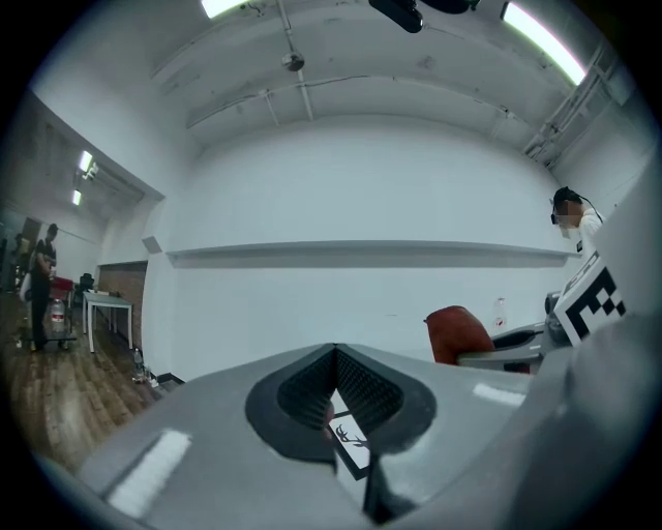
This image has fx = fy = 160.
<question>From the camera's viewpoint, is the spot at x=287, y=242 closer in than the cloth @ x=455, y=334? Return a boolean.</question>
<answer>False</answer>
